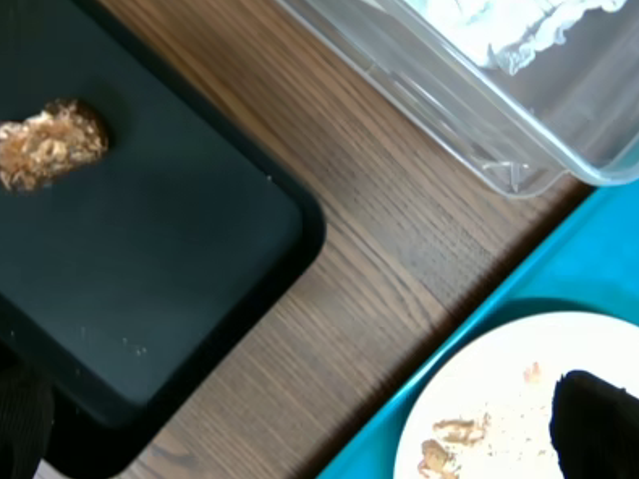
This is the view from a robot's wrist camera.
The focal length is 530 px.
**Question:** How far to the left or right of where the gripper is pointing is the brown food scrap?
**Answer:** To be in line with the brown food scrap, the fingertips should slide 0.137 metres left.

**Question:** How far to the left or right of where the gripper is pointing is the black tray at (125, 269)?
**Answer:** To be in line with the black tray, the fingertips should slide 0.101 metres left.

**Question:** How far ahead, along the approach direction, is the brown food scrap from the gripper fingers?
**Answer:** The brown food scrap lies ahead of the gripper tips, along the gripper axis, by 0.186 metres.

